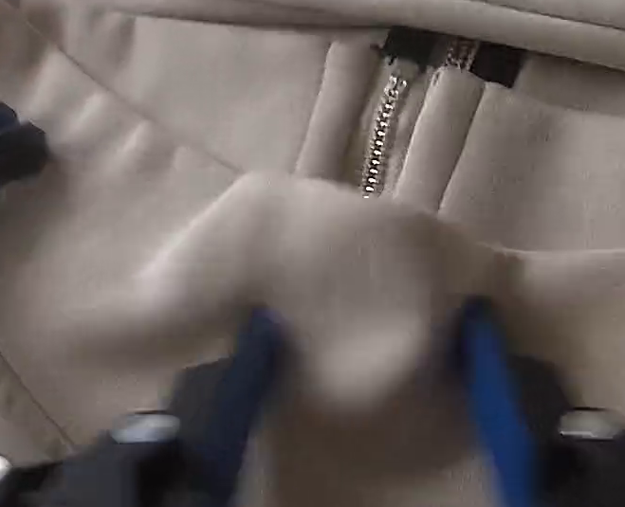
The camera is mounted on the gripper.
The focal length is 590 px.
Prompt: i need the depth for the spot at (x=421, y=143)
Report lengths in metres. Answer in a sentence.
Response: I'd estimate 0.138 metres.

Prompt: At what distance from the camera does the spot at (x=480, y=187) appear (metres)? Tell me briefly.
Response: Roughly 0.137 metres from the viewpoint.

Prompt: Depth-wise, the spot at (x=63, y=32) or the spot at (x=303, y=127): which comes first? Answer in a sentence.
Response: The spot at (x=303, y=127) is nearer.

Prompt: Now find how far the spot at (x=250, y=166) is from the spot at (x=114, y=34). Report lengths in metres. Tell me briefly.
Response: approx 0.083 metres

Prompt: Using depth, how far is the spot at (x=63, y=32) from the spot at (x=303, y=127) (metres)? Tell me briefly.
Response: Straight line: 0.120 metres.

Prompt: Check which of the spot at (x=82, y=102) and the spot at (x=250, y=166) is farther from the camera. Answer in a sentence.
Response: The more distant is the spot at (x=82, y=102).

